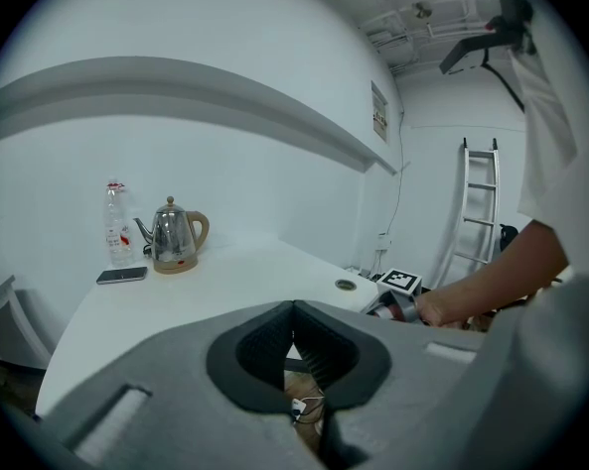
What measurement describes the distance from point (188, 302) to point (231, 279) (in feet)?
0.494

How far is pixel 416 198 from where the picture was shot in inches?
60.66

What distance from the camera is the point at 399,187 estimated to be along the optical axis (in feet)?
5.460

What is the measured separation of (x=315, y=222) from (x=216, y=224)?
0.651 meters

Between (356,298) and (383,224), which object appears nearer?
(356,298)

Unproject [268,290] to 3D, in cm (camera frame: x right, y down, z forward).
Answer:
(-7.2, 15.4, 40.1)

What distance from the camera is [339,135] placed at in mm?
887

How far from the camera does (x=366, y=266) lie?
65.25 inches

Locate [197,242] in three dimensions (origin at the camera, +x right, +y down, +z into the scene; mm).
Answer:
(-371, 30, 514)

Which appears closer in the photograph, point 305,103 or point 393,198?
point 305,103

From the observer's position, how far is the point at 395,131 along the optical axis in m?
1.405

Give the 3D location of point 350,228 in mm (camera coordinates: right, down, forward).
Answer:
(527, -60, 1371)

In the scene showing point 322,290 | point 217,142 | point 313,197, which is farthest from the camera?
point 313,197

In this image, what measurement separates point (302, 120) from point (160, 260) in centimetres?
95.6

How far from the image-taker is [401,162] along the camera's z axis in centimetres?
159.9

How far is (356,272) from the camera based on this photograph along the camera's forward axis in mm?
1316

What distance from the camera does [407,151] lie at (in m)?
1.518

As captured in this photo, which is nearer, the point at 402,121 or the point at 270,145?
the point at 270,145

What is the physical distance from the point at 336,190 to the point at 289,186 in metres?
0.452

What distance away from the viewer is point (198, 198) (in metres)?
0.561

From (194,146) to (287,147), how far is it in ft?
1.566

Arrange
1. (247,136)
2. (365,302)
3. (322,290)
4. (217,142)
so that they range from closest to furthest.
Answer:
1. (365,302)
2. (322,290)
3. (217,142)
4. (247,136)

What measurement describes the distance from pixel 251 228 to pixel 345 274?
0.499 m
